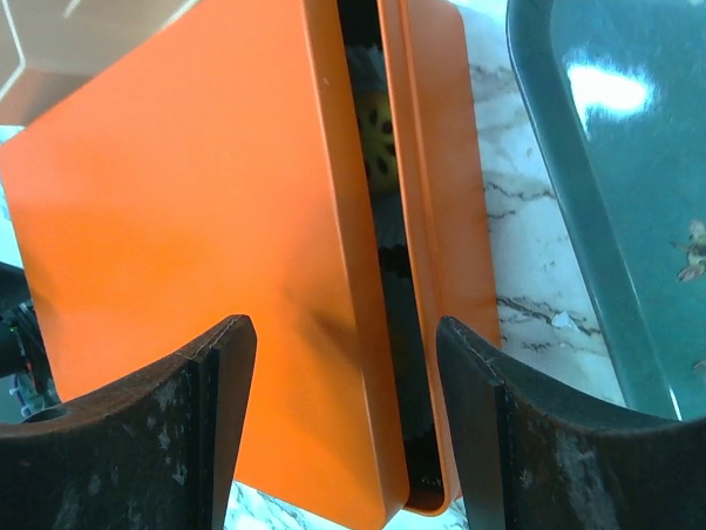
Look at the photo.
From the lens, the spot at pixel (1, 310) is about 37 cm away.
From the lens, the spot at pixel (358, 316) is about 15 cm away.
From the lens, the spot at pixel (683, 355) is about 16 cm away.
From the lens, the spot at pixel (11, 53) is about 29 cm away.
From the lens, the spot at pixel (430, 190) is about 16 cm away.
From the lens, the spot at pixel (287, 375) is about 17 cm away.
